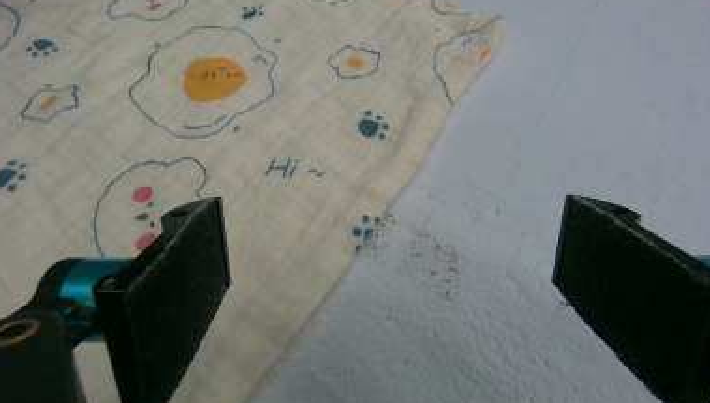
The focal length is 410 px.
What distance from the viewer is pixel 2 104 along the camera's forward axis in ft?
0.657

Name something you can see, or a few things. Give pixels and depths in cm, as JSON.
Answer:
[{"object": "mat", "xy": [274, 126], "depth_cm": 19.2}, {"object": "cloth", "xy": [184, 98], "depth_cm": 20.3}]

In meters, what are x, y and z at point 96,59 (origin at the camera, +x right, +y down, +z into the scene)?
(-0.144, -0.079, 0.222)

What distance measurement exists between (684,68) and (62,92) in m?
0.331

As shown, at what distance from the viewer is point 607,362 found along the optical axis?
0.433ft

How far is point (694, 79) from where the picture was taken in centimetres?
21.7

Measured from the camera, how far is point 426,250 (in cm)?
15.5

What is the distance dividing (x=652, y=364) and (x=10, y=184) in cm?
22.6

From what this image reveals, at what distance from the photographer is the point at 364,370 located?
129mm

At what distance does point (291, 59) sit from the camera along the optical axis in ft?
0.733

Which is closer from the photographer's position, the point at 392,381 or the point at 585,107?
the point at 392,381

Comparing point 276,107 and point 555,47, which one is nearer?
point 276,107

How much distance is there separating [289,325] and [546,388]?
0.084 metres

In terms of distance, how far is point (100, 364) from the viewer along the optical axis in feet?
0.401

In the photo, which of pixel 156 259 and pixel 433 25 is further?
pixel 433 25

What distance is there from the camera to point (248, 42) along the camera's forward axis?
0.233m

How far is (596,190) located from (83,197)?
0.216 m

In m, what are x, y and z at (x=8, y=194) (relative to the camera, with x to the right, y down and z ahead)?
(-0.146, -0.003, 0.167)
